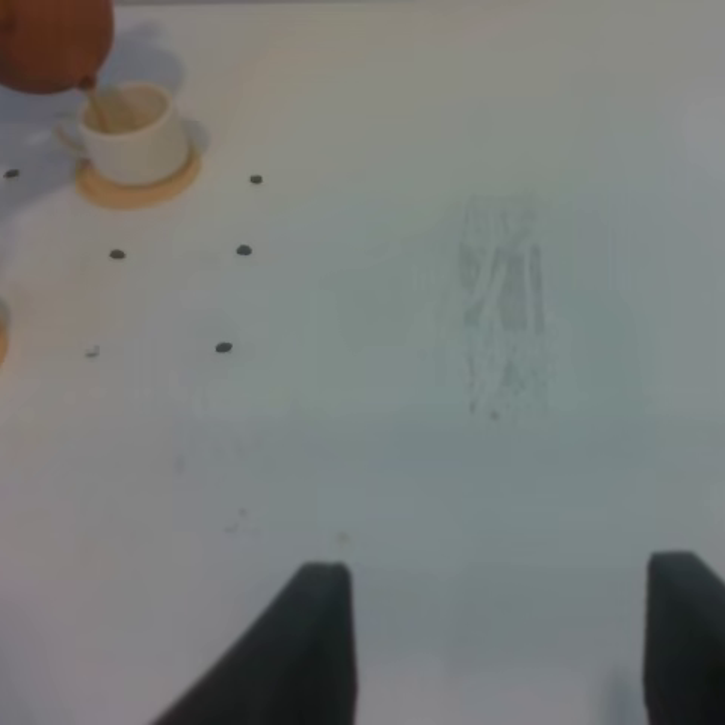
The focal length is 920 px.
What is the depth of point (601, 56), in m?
0.625
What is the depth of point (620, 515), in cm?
39.5
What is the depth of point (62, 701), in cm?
34.9
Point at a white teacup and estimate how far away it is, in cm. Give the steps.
Position in the image: (141, 150)
Opposite edges: (93, 165), (174, 105)
Apparent size = √((174 − 93)² + (165 − 105)²) = 101 px
True size ≈ 5.8 cm
Distance from the camera = focal length × true size / apparent size = 920 × 5.8 / 101 = 52.8 cm
